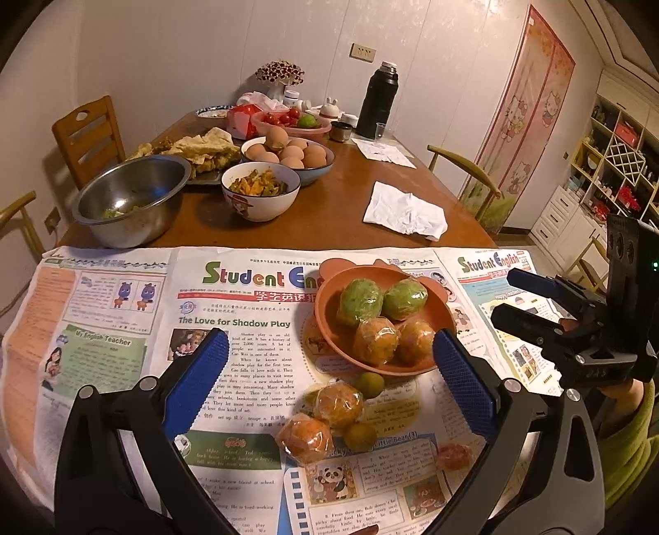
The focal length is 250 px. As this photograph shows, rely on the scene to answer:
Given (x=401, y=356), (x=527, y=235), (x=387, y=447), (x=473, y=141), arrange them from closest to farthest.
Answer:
(x=387, y=447), (x=401, y=356), (x=473, y=141), (x=527, y=235)

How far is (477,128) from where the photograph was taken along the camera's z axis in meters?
1.28

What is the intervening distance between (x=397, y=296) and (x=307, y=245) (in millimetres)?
145

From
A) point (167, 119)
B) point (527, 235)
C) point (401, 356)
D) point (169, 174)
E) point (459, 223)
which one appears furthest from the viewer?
point (527, 235)

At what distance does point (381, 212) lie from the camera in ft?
1.45

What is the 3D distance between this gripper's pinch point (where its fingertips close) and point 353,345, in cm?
10.3

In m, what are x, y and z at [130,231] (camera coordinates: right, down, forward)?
(-0.237, -0.038, 0.234)

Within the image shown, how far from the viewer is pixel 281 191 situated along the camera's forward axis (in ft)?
1.25

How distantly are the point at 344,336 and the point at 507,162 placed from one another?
2.10 meters

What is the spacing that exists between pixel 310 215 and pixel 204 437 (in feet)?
1.09

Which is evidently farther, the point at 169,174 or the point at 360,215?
the point at 360,215

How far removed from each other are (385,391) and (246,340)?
14.0 centimetres

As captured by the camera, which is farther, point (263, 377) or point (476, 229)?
point (476, 229)

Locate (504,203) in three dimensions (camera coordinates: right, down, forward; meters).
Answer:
(1.618, -0.545, 1.887)

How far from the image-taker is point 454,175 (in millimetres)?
1562

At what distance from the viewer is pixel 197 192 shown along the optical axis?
385 millimetres

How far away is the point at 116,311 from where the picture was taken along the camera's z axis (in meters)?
0.20

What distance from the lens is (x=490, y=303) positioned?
13.12 inches

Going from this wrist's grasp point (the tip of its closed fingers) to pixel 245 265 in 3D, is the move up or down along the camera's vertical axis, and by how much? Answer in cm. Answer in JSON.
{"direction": "up", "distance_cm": 3.2}

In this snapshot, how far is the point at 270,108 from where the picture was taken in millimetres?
609

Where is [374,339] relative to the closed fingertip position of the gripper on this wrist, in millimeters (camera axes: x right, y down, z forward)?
(39, 30, 77)

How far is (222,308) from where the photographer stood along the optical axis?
240mm

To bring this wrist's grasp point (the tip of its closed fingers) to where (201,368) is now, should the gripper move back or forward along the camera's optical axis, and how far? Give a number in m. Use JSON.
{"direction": "back", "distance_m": 0.047}

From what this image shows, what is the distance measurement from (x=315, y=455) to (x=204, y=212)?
0.35 meters

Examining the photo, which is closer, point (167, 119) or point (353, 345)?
point (353, 345)

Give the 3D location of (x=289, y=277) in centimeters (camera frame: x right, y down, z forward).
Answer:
(-4.5, 1.7, 28.9)

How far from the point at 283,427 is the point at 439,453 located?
0.476ft
